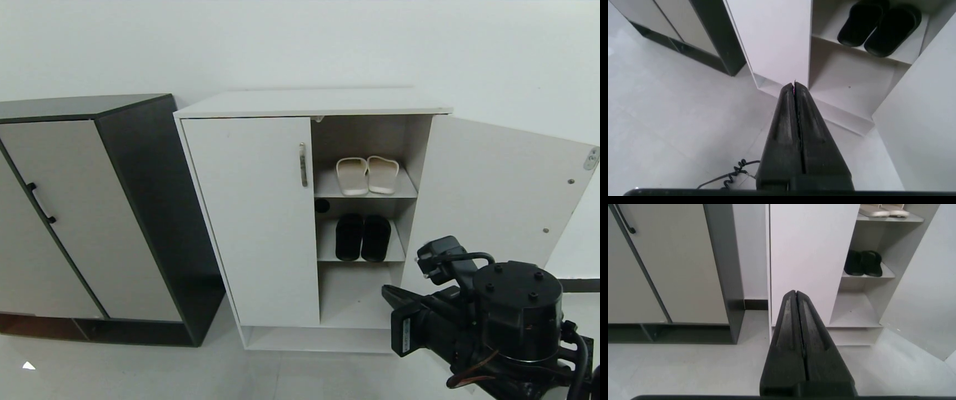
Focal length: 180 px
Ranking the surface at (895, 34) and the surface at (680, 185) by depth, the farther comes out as the surface at (680, 185).
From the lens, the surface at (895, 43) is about forty-three centimetres away.
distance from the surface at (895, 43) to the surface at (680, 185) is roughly eighty-nine centimetres
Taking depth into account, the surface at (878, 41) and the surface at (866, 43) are three centimetres apart.
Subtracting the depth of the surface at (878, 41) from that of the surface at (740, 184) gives twenty-six centimetres.
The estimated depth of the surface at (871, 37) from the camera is forty-five centimetres.
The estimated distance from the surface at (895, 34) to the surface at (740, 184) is seventy-one centimetres.
